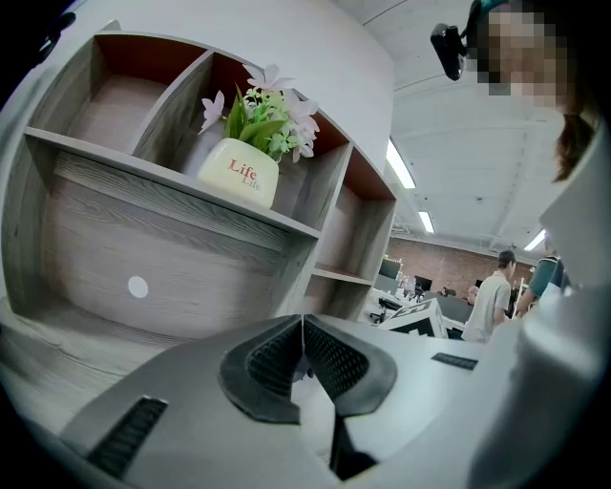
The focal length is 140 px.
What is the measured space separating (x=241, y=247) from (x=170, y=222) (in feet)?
0.504

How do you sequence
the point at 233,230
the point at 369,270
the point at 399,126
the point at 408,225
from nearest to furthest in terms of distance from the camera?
the point at 233,230, the point at 369,270, the point at 399,126, the point at 408,225

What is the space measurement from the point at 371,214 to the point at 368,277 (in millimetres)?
213

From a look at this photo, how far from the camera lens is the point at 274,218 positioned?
20.3cm

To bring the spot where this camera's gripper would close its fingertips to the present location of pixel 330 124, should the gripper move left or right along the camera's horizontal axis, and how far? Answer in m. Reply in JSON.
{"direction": "right", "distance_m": 0.046}

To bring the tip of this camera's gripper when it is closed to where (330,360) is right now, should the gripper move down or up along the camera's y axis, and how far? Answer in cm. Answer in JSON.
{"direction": "down", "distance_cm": 1.8}

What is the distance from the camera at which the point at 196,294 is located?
0.266 metres

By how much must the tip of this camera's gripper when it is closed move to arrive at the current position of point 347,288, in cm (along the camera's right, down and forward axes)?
(14.0, 9.6, 34.9)

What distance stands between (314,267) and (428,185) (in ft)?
10.404

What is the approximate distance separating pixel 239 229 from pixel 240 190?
13.0 centimetres

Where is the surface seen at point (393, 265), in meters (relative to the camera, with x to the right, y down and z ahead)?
(1.502, 0.356, 2.134)

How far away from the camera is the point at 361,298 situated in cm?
40.7

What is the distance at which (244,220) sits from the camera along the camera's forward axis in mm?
287

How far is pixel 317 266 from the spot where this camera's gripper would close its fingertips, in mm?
196

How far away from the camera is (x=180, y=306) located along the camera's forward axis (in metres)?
0.248

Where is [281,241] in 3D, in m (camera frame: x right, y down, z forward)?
(-0.052, -0.008, 0.344)

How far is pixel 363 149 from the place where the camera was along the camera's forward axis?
18.50 inches

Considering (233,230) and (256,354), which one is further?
(233,230)

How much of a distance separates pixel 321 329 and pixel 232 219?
266mm

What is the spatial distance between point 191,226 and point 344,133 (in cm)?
35.7

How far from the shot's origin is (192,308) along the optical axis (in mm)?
263

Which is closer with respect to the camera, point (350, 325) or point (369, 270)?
point (350, 325)

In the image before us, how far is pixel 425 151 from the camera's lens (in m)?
1.482

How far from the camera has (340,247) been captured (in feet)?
1.573

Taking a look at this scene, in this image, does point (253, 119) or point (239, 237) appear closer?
point (253, 119)

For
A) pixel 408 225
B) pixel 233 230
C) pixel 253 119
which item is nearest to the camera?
pixel 253 119

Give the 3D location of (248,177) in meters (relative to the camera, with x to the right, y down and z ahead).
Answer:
(-0.072, -0.090, 0.176)
